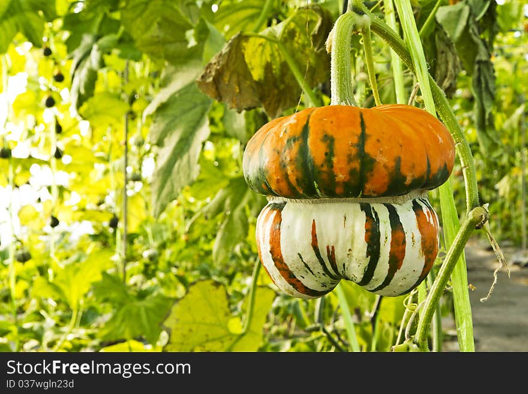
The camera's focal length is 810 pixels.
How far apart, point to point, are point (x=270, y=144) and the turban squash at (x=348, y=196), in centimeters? 8
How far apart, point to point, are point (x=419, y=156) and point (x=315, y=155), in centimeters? 9
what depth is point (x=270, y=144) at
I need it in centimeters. 68
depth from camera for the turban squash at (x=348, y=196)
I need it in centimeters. 67
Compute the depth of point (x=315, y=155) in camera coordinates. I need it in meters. 0.65
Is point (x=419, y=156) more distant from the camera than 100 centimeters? no
